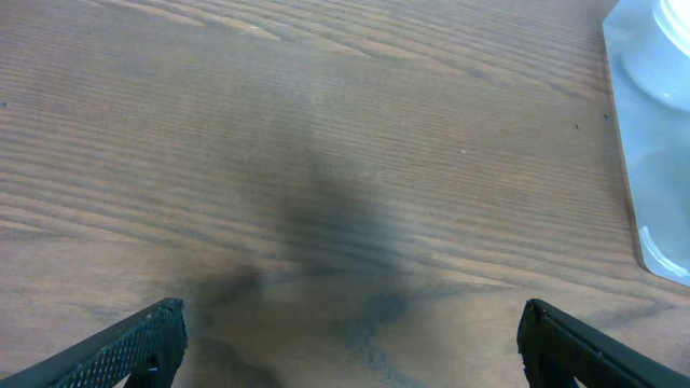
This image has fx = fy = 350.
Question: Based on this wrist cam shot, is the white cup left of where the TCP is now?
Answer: No.

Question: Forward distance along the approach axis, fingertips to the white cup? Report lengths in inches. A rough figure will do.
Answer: 10 in or so.

